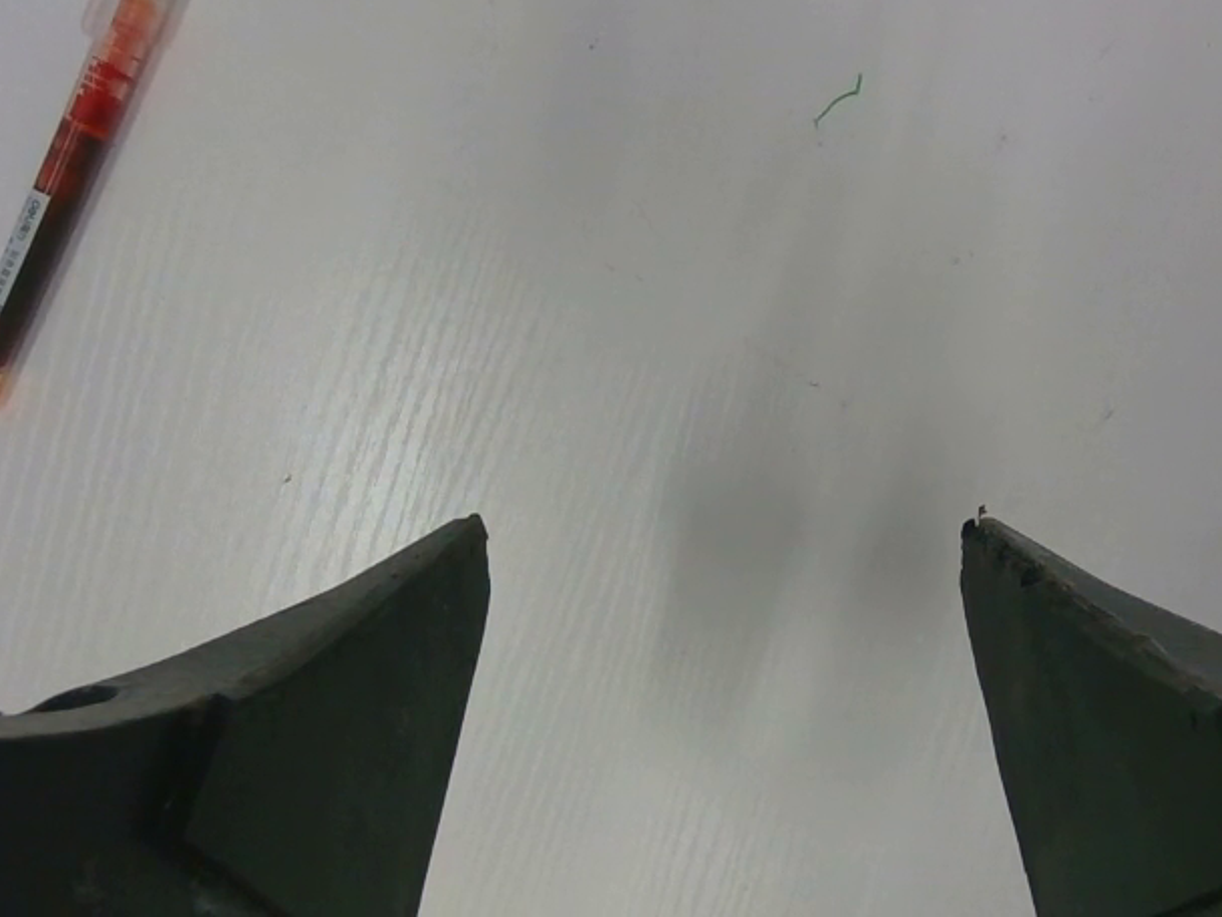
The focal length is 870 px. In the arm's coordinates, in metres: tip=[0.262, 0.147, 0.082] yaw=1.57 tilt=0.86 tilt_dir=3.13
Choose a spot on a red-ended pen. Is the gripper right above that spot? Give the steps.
Red-ended pen: pixel (57, 198)
Spot straight below the gripper: (722, 493)
Gap right in the picture ~ -0.165 m
Gap up in the picture ~ 0.074 m
Picture right, in the arm's axes = (cos(yaw), sin(yaw)) = (cos(1.57), sin(1.57)) = (0.001, 1.000)
Picture up, in the arm's axes = (-sin(yaw), cos(yaw)) = (-1.000, 0.001)
Move = gap right * picture right + gap up * picture up = -0.165 * (0.001, 1.000) + 0.074 * (-1.000, 0.001) = (-0.074, -0.165) m
New position = tip + move = (0.262, 0.147) + (-0.074, -0.165) = (0.188, -0.018) m
Distance to move = sqrt((-0.074)**2 + (-0.165)**2) = 0.181 m
Lined up (within 0.02 m)? 0.181 >= 0.02, so no
